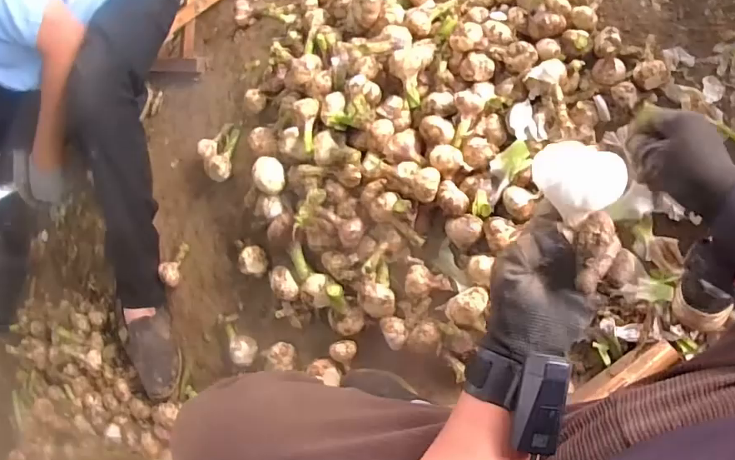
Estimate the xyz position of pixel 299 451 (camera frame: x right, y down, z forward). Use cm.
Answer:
(-6.4, 16.7, 37.5)

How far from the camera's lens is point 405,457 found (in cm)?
38.9

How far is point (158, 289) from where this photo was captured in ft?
3.54

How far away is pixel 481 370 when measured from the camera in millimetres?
359

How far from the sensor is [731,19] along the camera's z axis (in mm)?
636

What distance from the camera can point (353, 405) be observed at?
408 millimetres

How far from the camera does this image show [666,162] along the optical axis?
371 mm

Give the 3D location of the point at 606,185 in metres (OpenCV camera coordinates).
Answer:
(0.156, -0.029, 0.309)

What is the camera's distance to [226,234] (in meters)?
1.02

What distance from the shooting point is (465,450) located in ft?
1.10

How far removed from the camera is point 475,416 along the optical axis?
344 millimetres
